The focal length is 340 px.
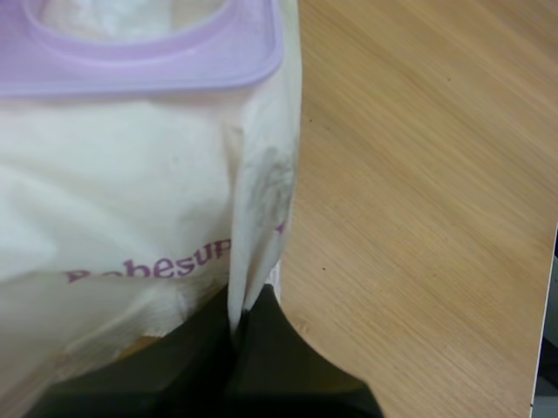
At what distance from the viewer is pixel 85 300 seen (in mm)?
114

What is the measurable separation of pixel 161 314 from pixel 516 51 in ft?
1.41

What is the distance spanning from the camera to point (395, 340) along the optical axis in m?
0.16

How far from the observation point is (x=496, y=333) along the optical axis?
0.18m

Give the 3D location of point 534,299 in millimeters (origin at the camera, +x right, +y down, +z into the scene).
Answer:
(151, 55, 203)

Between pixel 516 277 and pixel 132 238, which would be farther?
pixel 516 277

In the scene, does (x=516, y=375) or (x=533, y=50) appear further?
(x=533, y=50)

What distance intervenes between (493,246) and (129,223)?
0.686 feet

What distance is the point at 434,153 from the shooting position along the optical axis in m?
0.23

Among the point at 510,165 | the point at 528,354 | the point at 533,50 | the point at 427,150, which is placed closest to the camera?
the point at 528,354

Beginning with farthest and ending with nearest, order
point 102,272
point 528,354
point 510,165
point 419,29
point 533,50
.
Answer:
point 533,50 > point 419,29 > point 510,165 > point 528,354 > point 102,272

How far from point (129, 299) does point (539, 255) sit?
247 millimetres

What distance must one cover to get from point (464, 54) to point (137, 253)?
0.34 metres

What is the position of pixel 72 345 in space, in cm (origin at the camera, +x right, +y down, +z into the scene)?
(-7.1, 4.6, 11.2)

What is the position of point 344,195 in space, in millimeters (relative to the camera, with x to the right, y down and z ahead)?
(33, -7, 189)

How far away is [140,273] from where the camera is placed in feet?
0.39

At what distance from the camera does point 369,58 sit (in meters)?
0.26

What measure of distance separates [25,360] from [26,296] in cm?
2.0

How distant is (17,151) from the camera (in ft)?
0.40

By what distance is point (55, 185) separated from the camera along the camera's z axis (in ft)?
0.39

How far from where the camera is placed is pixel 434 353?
0.537 feet

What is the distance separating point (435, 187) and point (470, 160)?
5.0cm

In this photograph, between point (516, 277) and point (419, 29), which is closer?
point (516, 277)
